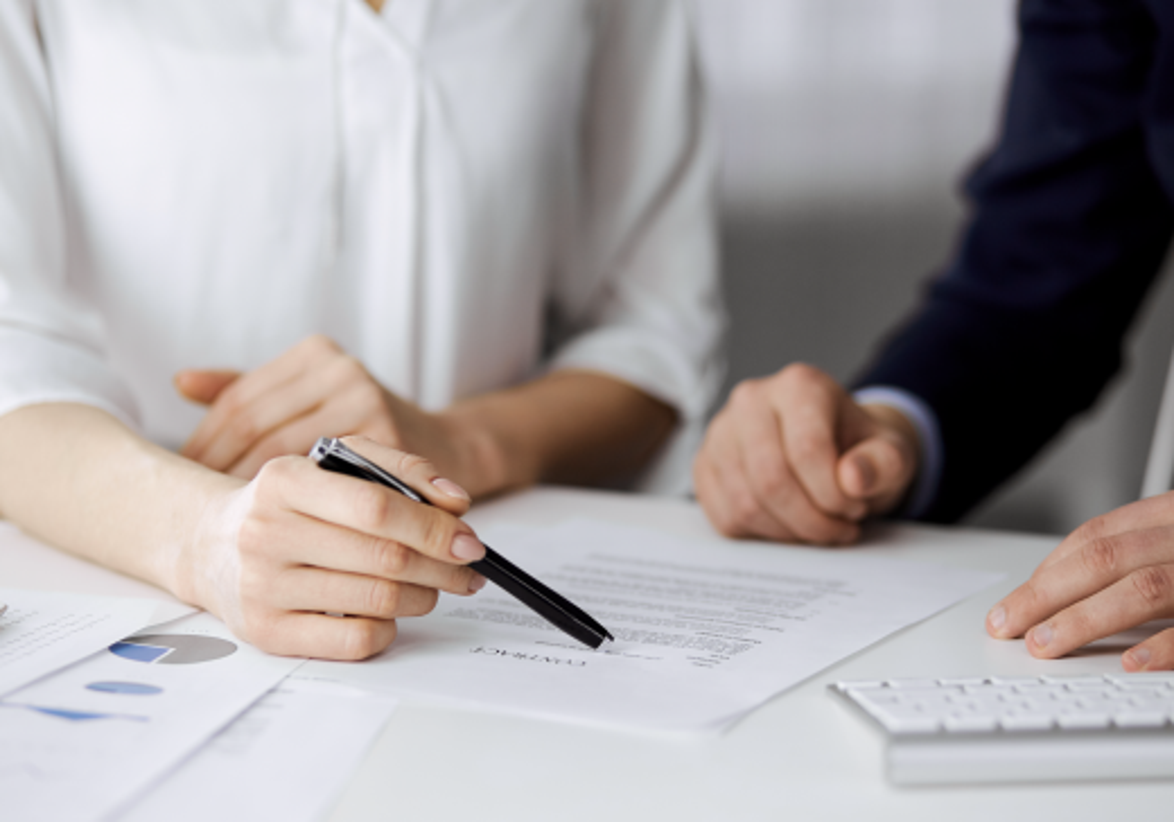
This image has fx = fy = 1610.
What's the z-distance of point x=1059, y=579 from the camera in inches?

23.8 inches

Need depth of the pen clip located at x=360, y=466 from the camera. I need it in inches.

22.6 inches

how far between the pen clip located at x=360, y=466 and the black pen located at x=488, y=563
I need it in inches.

2.3 inches

